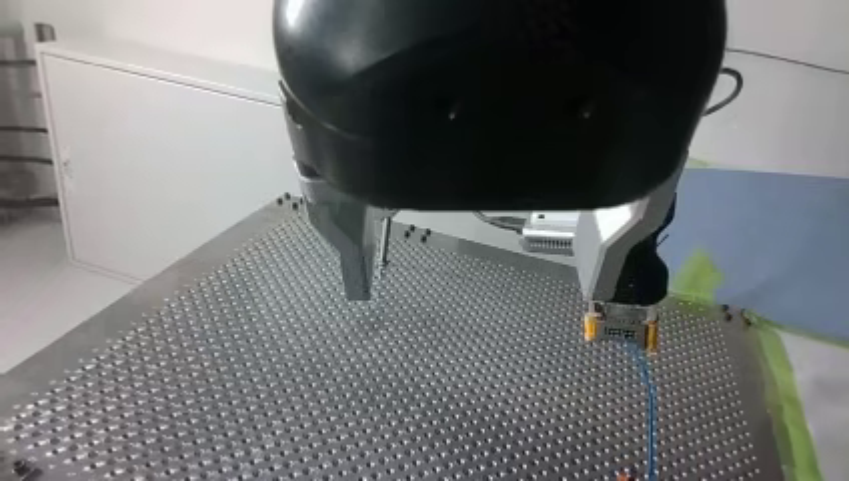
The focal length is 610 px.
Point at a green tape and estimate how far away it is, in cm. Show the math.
Location: (697, 281)
Endpoints: (689, 299), (710, 258)
Size in pixels = sqrt((710 - 689)**2 + (299 - 258)**2) = 46 px
Physical size ~ 7.7 cm
Depth = focal length * physical size / size in pixels = 610 * 7.7 / 46 = 102.1 cm
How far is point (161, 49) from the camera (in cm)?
189.7
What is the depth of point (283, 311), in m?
0.786
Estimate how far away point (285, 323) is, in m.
0.766
